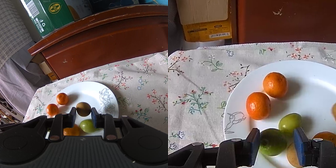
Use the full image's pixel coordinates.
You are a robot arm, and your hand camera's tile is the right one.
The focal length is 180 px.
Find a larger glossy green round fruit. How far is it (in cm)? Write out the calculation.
Position in the image: (273, 142)
Edge pixels: (272, 156), (274, 128)
Size in the image = √((274 − 272)² + (156 − 128)²) = 28 px
True size ≈ 2.8 cm
Depth = focal length × true size / size in the image = 180 × 2.8 / 28 = 18.0 cm
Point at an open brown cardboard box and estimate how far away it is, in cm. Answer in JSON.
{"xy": [203, 7], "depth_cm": 35.7}
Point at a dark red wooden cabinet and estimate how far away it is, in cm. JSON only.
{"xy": [326, 11], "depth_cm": 27.5}
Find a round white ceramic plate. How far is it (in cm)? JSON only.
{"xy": [314, 72], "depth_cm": 27.6}
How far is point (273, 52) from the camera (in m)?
0.304
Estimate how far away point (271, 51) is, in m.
0.303
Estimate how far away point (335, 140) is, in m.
0.183
